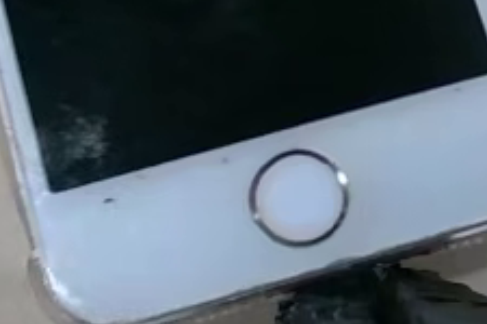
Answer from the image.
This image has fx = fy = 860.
How wide is the home button from the gripper's point of view? Roughly is fine. Don't use digits. One centimetre
